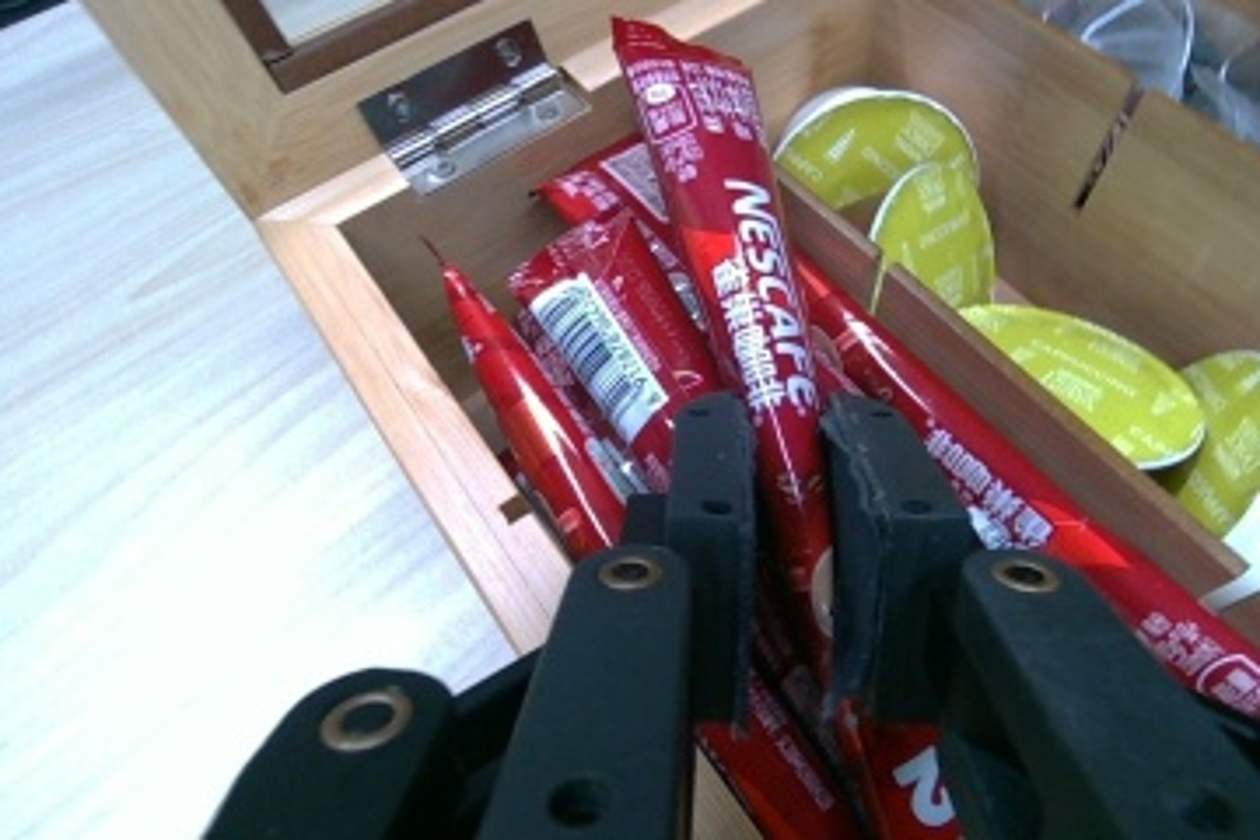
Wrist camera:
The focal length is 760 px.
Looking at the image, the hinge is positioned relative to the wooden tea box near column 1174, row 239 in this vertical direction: up.
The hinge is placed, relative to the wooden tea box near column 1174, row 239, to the left in this shot.
